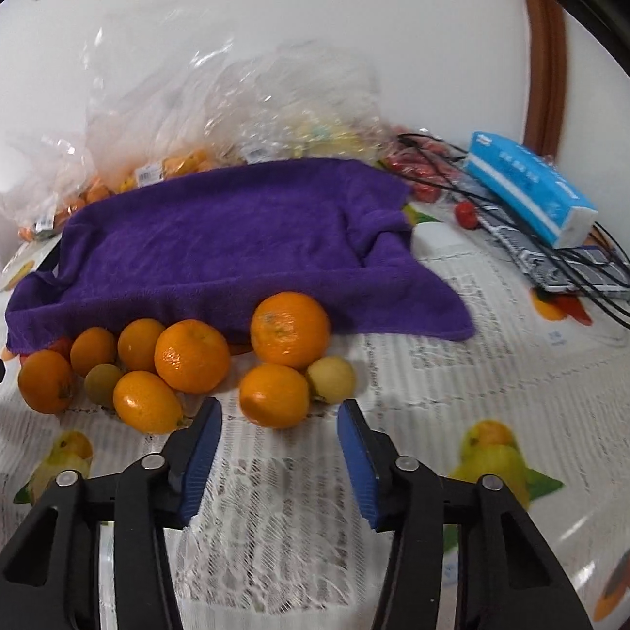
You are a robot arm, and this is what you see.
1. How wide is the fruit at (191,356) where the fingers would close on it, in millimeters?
about 41 mm
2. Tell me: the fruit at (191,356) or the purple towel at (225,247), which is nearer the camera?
the fruit
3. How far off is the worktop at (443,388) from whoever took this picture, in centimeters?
about 14.4 cm
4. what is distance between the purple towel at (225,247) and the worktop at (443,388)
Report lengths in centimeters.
about 19.7 cm
